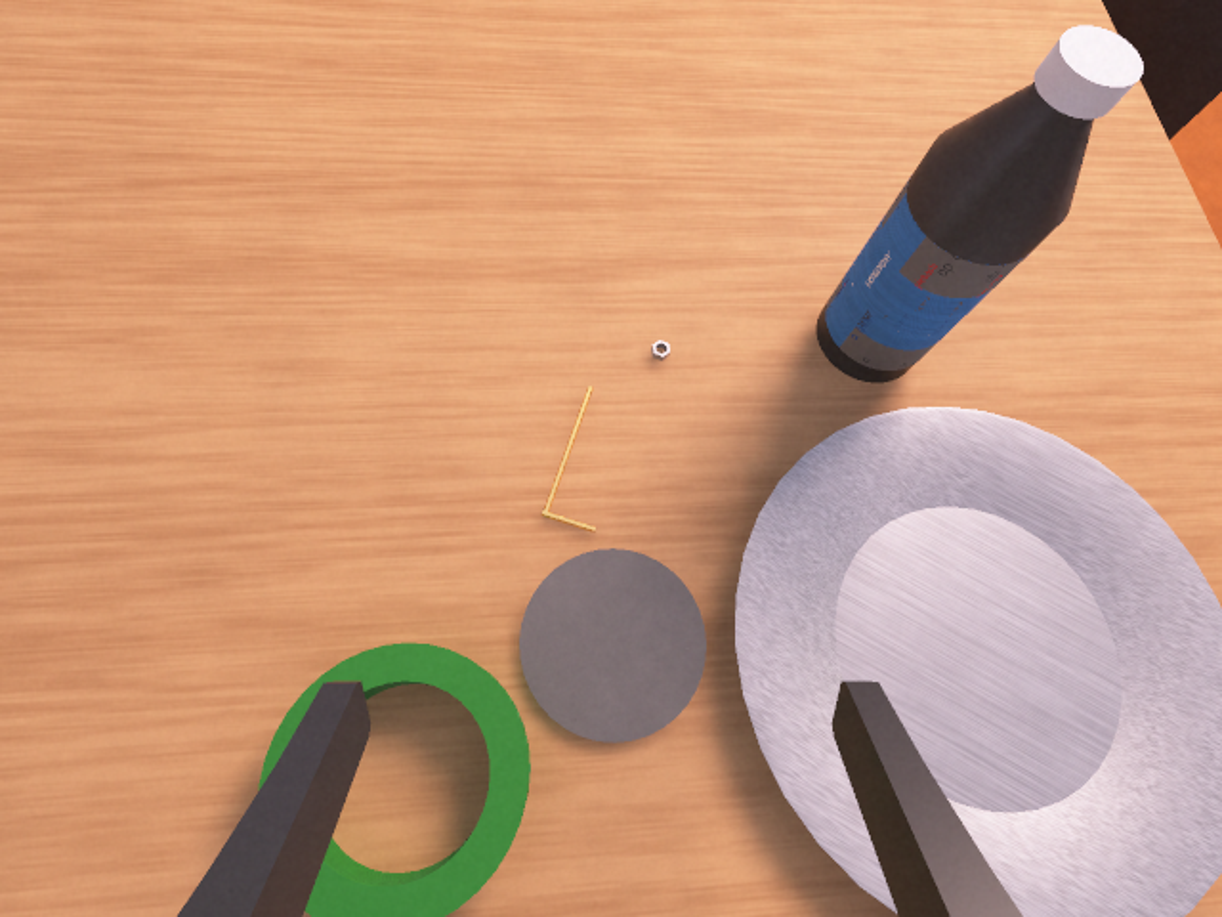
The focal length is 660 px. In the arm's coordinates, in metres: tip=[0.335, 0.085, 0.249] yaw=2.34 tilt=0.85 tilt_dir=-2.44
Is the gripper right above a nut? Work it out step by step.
Nut: pixel (661, 344)
Going straight down, the gripper lands at: (570, 710)
Gap right in the picture ≈ 0.049 m
Gap up in the picture ≈ 0.197 m
Picture right, in the arm's axes = (cos(yaw), sin(yaw)) = (cos(2.34), sin(2.34)) = (-0.696, 0.718)
Picture up, in the arm's axes = (-sin(yaw), cos(yaw)) = (-0.718, -0.696)
Move = gap right * picture right + gap up * picture up = 0.049 * (-0.696, 0.718) + 0.197 * (-0.718, -0.696) = (-0.176, -0.102) m
Target = tip + move = (0.335, 0.085) + (-0.176, -0.102) = (0.159, -0.017) m
Length of the move = sqrt((-0.176)^2 + (-0.102)^2) = 0.203 m
Lined up (within 0.02 m)? 0.203 >= 0.02, so no
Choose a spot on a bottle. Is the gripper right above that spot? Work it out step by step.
Bottle: pixel (974, 209)
Going straight down, the gripper lands at: (570, 710)
Gap right in the picture ≈ 0.157 m
Gap up in the picture ≈ 0.189 m
Picture right, in the arm's axes = (cos(yaw), sin(yaw)) = (cos(2.34), sin(2.34)) = (-0.696, 0.718)
Picture up, in the arm's axes = (-sin(yaw), cos(yaw)) = (-0.718, -0.696)
Move = gap right * picture right + gap up * picture up = 0.157 * (-0.696, 0.718) + 0.189 * (-0.718, -0.696) = (-0.245, -0.019) m
Target = tip + move = (0.335, 0.085) + (-0.245, -0.019) = (0.090, 0.066) m
Length of the move = sqrt((-0.245)^2 + (-0.019)^2) = 0.246 m
Lined up (within 0.02 m)? 0.246 >= 0.02, so no
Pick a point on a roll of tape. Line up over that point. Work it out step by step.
Roll of tape: pixel (499, 820)
Going straight down, the gripper lands at: (570, 710)
Gap right in the picture ≈ -0.029 m
Gap up in the picture ≈ -0.041 m
Picture right, in the arm's axes = (cos(yaw), sin(yaw)) = (cos(2.34), sin(2.34)) = (-0.696, 0.718)
Picture up, in the arm's axes = (-sin(yaw), cos(yaw)) = (-0.718, -0.696)
Move = gap right * picture right + gap up * picture up = -0.029 * (-0.696, 0.718) + (-0.041) * (-0.718, -0.696) = (0.050, 0.008) m
Target = tip + move = (0.335, 0.085) + (0.050, 0.008) = (0.385, 0.093) m
Length of the move = sqrt(0.050^2 + 0.008^2) = 0.051 m
Lined up before the move (within 0.02 m)? 0.051 >= 0.02, so no
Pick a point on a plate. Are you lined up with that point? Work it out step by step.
Plate: pixel (993, 656)
Going straight down, the gripper lands at: (570, 710)
Gap right in the picture ≈ 0.212 m
Gap up in the picture ≈ 0.026 m
Picture right, in the arm's axes = (cos(yaw), sin(yaw)) = (cos(2.34), sin(2.34)) = (-0.696, 0.718)
Picture up, in the arm's axes = (-sin(yaw), cos(yaw)) = (-0.718, -0.696)
Move = gap right * picture right + gap up * picture up = 0.212 * (-0.696, 0.718) + 0.026 * (-0.718, -0.696) = (-0.166, 0.134) m
Target = tip + move = (0.335, 0.085) + (-0.166, 0.134) = (0.169, 0.219) m
Length of the move = sqrt((-0.166)^2 + 0.134^2) = 0.213 m
Lined up (within 0.02 m)? 0.213 >= 0.02, so no
